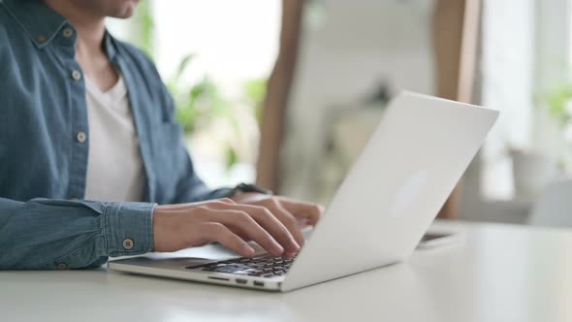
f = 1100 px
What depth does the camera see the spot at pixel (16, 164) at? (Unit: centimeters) 137.0
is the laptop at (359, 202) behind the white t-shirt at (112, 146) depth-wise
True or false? False
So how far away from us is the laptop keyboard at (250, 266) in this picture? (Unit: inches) 44.3
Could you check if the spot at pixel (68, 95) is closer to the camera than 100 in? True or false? True
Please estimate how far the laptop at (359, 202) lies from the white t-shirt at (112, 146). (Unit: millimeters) 593
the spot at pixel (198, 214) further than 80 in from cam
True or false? False
